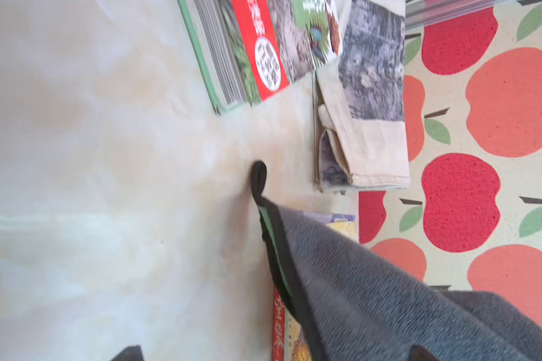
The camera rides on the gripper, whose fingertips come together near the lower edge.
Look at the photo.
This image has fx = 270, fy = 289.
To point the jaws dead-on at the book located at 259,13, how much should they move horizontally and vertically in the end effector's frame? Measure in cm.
left by 1.1, then up by 11.6
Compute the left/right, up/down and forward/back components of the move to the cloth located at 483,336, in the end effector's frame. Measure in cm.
right by 11.8, then down by 4.5, then forward by 4.3
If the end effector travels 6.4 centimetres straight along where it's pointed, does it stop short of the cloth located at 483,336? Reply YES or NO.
NO
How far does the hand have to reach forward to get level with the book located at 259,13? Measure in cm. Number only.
18.0
